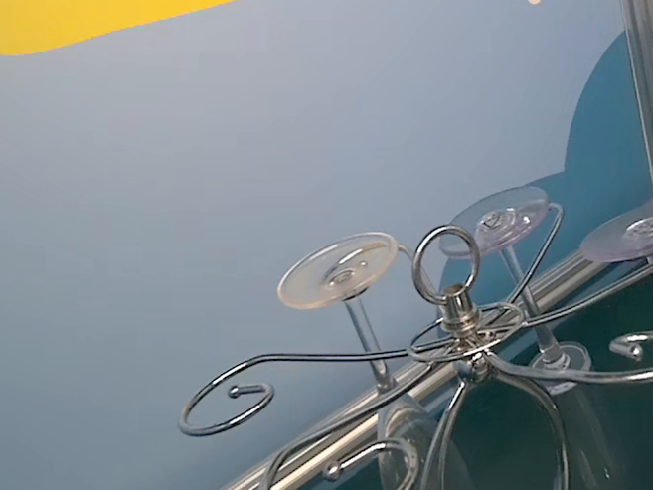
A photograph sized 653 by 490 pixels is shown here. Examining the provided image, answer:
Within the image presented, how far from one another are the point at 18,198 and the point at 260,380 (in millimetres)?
263

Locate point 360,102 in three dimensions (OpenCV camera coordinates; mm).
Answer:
(40, -137, 703)

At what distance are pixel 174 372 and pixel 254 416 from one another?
0.310 ft

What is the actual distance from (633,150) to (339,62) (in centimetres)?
46.8

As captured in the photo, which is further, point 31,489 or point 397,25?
point 397,25

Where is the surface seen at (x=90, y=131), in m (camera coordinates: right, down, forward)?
(-0.182, -0.090, 0.617)

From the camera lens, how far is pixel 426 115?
73.8 centimetres

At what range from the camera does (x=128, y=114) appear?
0.624 metres

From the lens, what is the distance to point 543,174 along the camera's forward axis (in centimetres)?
82.2

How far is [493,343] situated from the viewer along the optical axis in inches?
11.29

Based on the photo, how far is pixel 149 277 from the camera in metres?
0.660

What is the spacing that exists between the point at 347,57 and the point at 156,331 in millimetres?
296

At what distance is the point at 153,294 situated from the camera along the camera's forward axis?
664 mm

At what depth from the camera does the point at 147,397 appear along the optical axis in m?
0.681

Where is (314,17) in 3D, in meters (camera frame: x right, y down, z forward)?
(-0.007, -0.208, 0.666)

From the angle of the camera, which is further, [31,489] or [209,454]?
[209,454]

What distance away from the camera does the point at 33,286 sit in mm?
625

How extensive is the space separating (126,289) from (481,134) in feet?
1.298

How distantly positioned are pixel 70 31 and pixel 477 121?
413 millimetres

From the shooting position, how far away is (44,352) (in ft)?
2.096
